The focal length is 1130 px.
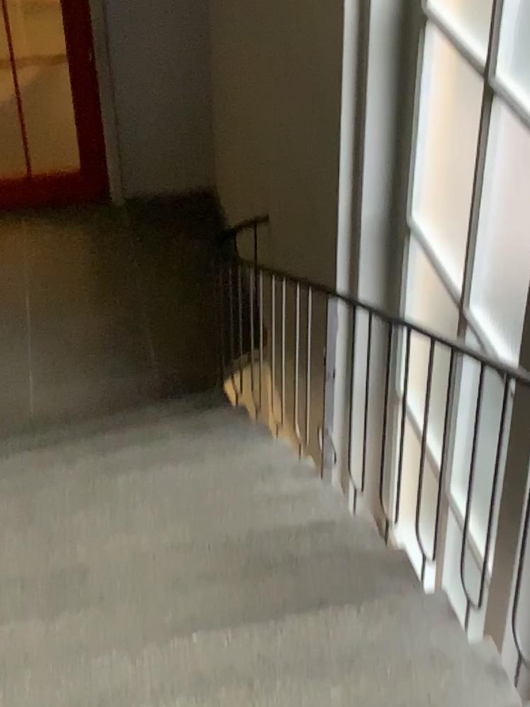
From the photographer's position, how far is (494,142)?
11.5ft

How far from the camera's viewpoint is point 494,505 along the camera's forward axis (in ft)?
9.87

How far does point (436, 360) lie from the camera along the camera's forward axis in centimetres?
328

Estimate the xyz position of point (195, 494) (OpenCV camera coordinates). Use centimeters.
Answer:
(-27, 54, 444)

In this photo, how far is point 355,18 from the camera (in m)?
4.27

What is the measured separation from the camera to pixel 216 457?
483cm

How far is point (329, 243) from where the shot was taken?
189 inches

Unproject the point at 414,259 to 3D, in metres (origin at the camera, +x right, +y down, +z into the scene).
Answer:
(0.61, -0.38, 4.61)

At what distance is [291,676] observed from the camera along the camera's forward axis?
300cm

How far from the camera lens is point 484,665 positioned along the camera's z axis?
2.99 metres

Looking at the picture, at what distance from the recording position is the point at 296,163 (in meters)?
4.84

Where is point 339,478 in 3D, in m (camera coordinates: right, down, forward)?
(0.28, 0.47, 4.38)
